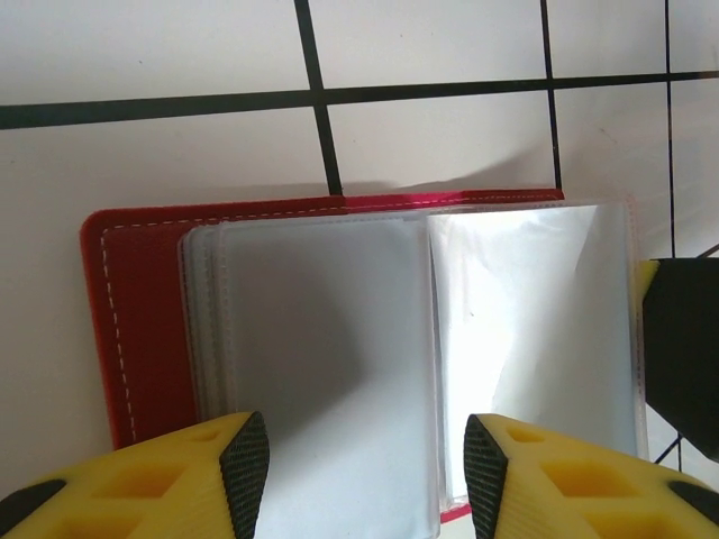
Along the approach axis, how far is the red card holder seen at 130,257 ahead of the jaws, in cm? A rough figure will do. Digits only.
1

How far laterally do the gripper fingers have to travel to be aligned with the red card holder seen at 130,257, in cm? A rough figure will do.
left: 5

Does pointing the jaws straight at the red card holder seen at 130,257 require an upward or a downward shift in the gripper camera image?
up

